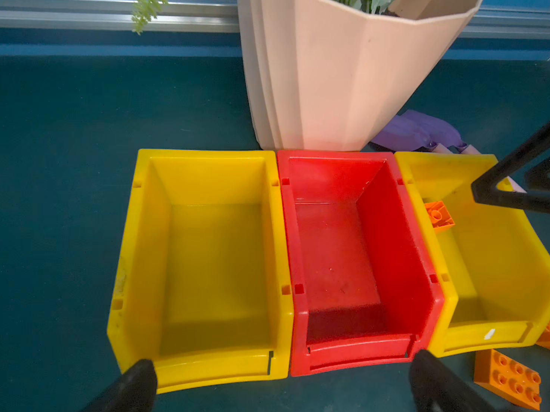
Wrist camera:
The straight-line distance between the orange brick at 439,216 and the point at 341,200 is 0.11 m.
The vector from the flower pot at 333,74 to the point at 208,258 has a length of 0.19 m.
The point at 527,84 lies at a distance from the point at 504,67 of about 0.05 m.
